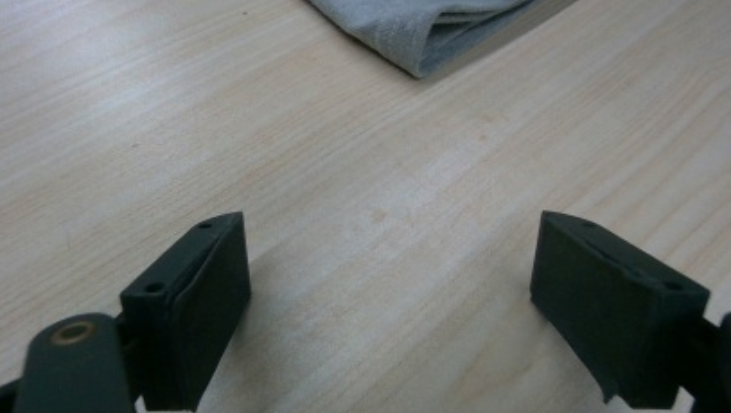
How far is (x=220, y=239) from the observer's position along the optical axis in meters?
0.07

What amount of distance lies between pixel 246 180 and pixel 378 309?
57 mm

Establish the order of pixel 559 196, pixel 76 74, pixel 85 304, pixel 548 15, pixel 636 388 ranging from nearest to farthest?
pixel 636 388, pixel 85 304, pixel 559 196, pixel 76 74, pixel 548 15

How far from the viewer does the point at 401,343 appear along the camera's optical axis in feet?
0.32

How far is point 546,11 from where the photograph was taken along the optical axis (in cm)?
16.8

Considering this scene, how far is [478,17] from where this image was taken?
0.15 metres

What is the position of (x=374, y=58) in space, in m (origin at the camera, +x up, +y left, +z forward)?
(0.057, -0.003, 0.151)

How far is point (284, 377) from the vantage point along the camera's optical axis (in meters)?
0.09

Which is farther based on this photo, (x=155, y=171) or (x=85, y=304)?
(x=155, y=171)

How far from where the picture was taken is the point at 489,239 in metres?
0.11

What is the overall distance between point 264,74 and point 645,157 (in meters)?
0.14

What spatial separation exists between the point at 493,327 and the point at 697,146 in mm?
101

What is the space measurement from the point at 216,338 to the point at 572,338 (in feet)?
0.23

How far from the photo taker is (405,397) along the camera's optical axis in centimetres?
9.1

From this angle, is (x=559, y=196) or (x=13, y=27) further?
(x=13, y=27)

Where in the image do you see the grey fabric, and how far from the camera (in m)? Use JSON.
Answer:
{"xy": [430, 24], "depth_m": 0.132}

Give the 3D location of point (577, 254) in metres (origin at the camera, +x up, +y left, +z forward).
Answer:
(-0.009, -0.041, 0.075)

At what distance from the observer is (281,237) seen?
111 mm
